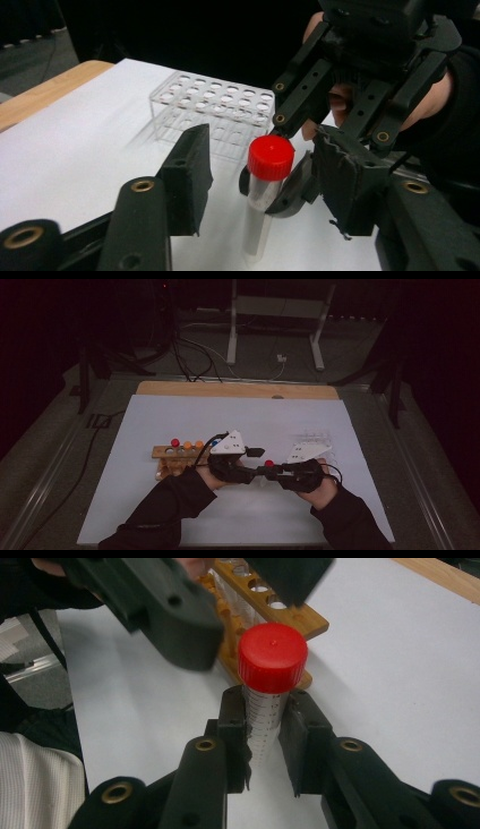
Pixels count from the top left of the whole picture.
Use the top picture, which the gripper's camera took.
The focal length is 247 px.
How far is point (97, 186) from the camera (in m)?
0.28
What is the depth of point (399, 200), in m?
0.06
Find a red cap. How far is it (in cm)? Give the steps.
Position in the image: (271, 156)
Opposite edges: (248, 158), (292, 158)
Apparent size = 292 - 248 = 44 px
True size ≈ 2.0 cm
Distance from the camera = focal length × true size / apparent size = 247 × 2.0 / 44 = 11.2 cm
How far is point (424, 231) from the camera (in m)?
0.05
